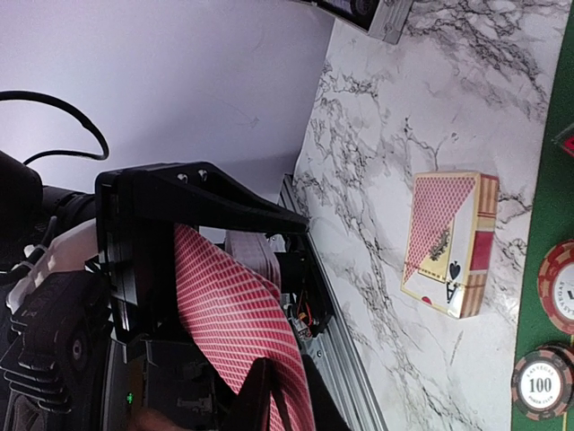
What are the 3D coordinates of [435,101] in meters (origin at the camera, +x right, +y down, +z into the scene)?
(0.125, -0.090, 0.217)

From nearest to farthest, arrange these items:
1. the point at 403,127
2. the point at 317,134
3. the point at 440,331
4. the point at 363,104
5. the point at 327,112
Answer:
the point at 440,331
the point at 403,127
the point at 363,104
the point at 327,112
the point at 317,134

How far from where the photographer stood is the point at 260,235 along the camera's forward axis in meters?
0.132

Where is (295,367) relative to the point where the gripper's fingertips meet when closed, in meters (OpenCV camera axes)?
(0.003, -0.011, -0.018)

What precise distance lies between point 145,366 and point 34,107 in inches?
138.71

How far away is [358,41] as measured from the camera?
0.337m

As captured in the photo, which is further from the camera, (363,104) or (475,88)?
(363,104)

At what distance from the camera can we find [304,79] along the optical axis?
1.655ft

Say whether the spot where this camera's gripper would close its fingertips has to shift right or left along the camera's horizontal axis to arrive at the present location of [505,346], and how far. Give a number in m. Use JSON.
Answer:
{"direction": "right", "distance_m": 0.135}

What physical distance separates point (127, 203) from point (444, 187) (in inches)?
7.34

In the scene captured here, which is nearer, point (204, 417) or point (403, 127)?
point (403, 127)

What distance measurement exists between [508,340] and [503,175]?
0.329ft

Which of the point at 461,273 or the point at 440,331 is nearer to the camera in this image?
the point at 461,273

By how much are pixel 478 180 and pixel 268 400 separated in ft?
0.531

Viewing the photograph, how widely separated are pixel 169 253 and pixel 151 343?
50 mm

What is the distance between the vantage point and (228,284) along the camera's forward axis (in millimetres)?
107

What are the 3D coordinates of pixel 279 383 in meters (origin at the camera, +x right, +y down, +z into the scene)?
(0.000, 0.050, 0.082)

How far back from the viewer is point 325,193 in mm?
424

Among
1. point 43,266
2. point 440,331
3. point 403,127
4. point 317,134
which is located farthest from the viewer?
point 317,134

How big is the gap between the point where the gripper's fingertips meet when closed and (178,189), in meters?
0.084

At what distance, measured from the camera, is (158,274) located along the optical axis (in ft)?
0.505

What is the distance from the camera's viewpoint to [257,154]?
582mm

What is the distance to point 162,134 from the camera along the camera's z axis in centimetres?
51.1

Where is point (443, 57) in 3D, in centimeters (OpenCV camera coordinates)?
(13.1, -12.4, 20.2)

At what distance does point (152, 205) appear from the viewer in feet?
0.420

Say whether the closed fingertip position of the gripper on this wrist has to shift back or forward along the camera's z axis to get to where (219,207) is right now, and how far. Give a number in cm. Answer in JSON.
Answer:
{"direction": "forward", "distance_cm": 3.8}

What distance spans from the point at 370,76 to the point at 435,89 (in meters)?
0.113
